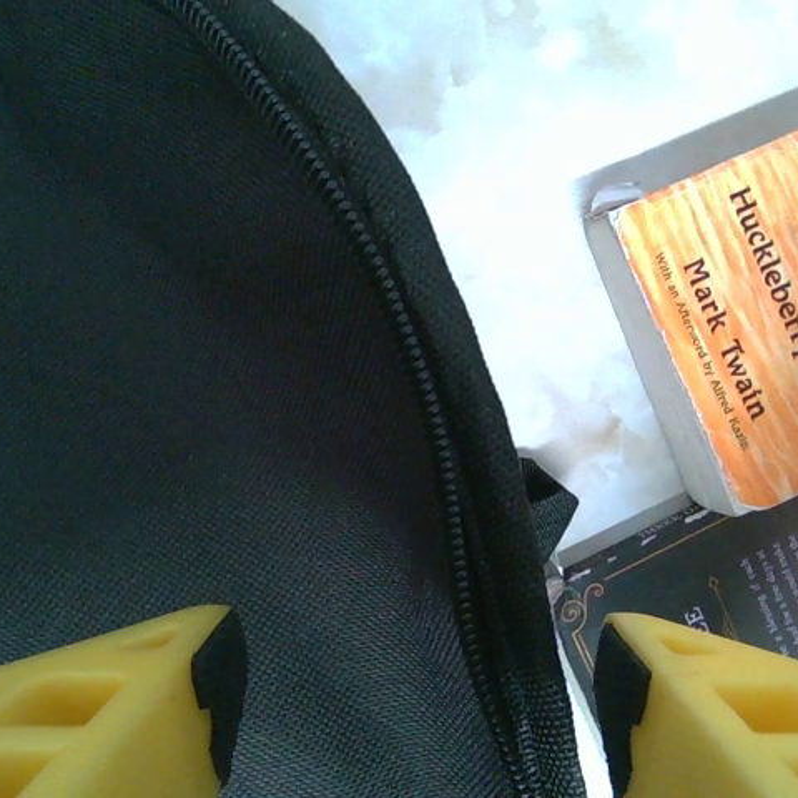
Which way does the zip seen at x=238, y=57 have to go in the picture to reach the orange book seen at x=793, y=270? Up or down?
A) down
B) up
A
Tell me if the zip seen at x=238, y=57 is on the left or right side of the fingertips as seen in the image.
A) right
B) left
B
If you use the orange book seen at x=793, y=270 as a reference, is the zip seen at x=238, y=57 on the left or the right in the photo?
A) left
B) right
A
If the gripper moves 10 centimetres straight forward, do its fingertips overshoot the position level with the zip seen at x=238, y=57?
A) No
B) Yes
B
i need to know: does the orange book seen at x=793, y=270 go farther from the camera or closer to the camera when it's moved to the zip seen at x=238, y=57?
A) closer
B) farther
A
